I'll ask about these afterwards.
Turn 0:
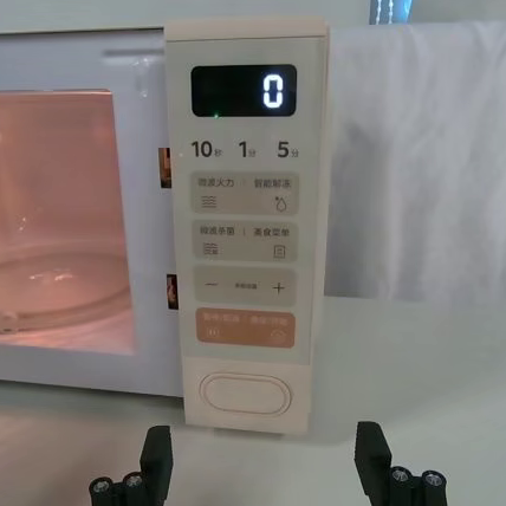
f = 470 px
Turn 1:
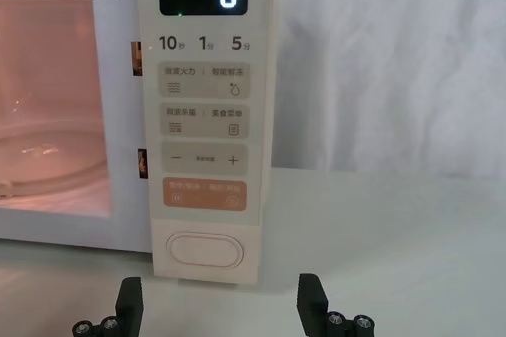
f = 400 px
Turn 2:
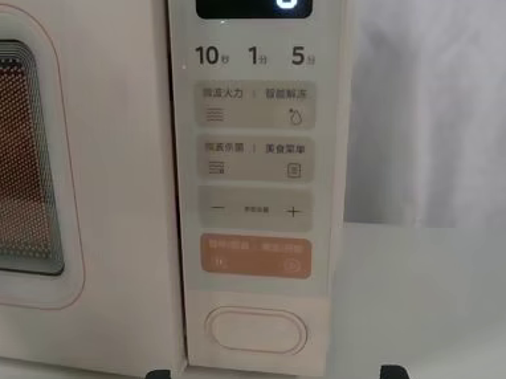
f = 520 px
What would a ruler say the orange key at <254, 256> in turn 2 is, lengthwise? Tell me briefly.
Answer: Maybe 5.9 cm.
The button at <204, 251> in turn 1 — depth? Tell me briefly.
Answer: Depth: 29.2 cm.
